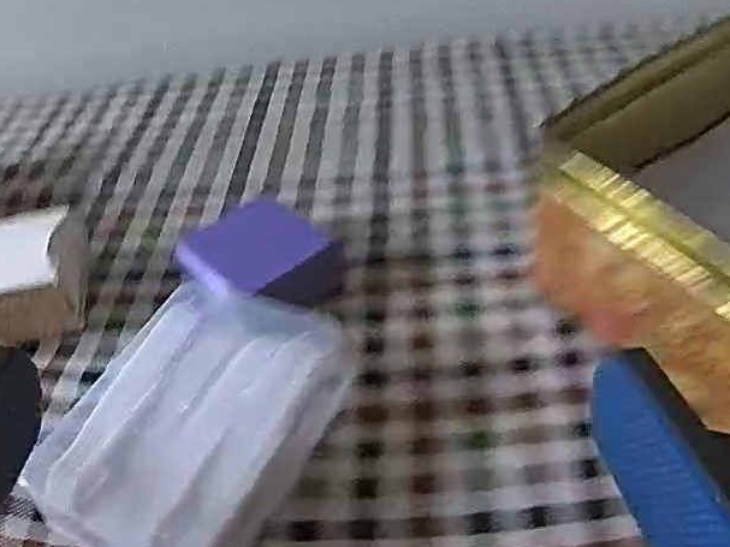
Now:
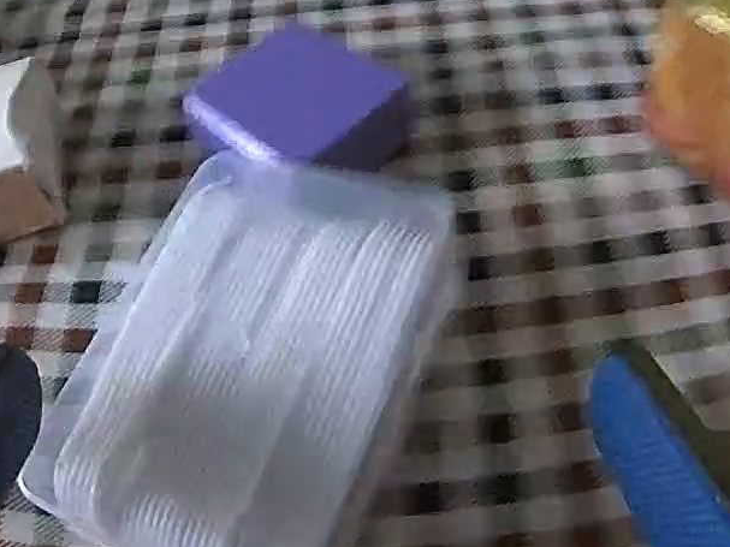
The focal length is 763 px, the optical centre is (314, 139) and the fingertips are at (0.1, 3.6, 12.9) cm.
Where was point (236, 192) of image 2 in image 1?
[196, 310]
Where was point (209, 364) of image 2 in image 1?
[158, 422]
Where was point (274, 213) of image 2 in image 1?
[221, 326]
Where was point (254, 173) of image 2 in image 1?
[212, 298]
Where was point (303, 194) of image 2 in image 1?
[243, 315]
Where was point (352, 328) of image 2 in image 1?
[258, 405]
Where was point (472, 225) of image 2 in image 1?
[375, 348]
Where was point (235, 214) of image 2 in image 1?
[193, 325]
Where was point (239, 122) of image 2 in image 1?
[209, 262]
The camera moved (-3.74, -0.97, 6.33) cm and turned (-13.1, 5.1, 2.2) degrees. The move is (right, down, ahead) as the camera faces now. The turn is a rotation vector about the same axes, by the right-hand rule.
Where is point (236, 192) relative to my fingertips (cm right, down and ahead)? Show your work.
Match in image 1: (196, 310)
Lens distortion: small
Corrected for the turn = (196, 310) rotated by (13.1, -5.1, -2.2) degrees = (132, 140)
Shift in x = 132 − 236 = -104 px
Pixels from centre = 132 − 314 = -182 px
Depth = (focal length × move right − pixels from centre × move ahead) / shift = (763 × (-3.74) − (-182) × 6.33) / (-104) = (-2853.62 − (-1152.06)) / (-104) = -1701.56 / (-104) = 16.4 cm
Right of the camera = (x − centre x) × depth / focal length = (236 − 314) × 16.4 / 763 = -1.7 cm
Down from the camera = (y − centre y) × depth / focal length = (192 − 139) × 16.4 / 763 = 1.1 cm
Offset = (right, down, depth) − fingertips = (-1.7, 1.1, 16.4) − (0.1, 3.6, 12.9) = (-1.8, -2.5, 3.5) cm
Between the fingers? no
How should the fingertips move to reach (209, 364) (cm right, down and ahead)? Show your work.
Match in image 1: (158, 422)
Lens distortion: too large to triangulate
Estimated depth ≈ 13.4 cm
Right of the camera ≈ -1.9 cm
Down from the camera ≈ 4.1 cm
Offset = (right, down, depth) − fingertips = (-1.9, 4.1, 13.4) − (0.1, 3.6, 12.9) = (-2.0, 0.5, 0.5) cm
Between the fingers? maybe
